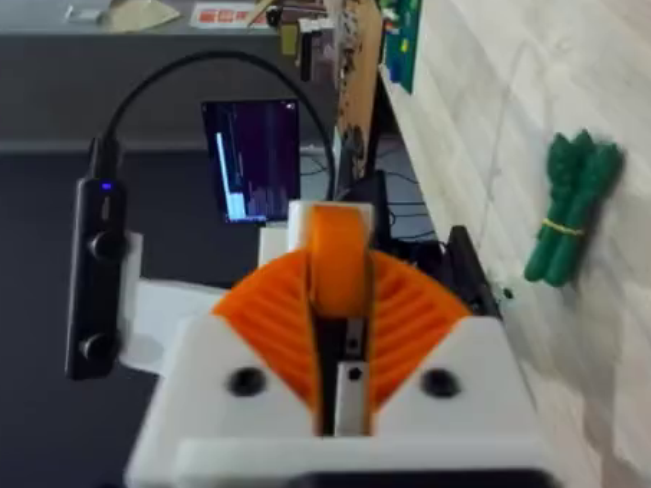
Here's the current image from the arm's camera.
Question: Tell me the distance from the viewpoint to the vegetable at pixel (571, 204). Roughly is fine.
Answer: 0.3 metres

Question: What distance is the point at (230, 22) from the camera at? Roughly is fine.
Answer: 3.6 metres

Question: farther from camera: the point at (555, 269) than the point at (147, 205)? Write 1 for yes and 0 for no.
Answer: 0

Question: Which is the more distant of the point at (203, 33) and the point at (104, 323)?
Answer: The point at (203, 33)

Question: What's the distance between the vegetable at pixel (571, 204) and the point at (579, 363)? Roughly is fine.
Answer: 0.1 metres

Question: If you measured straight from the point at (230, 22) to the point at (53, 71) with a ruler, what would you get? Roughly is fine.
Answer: 1.2 metres

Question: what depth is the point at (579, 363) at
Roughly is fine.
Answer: 0.3 metres

